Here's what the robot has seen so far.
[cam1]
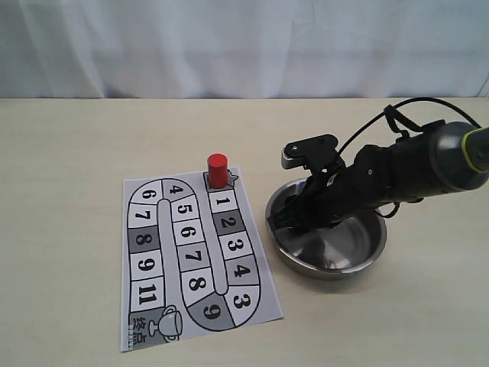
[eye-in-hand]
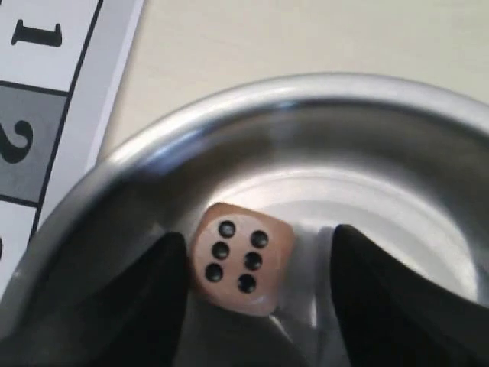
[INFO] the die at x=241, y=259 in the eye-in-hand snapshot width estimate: 28 millimetres
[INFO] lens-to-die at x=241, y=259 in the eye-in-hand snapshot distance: 111 millimetres
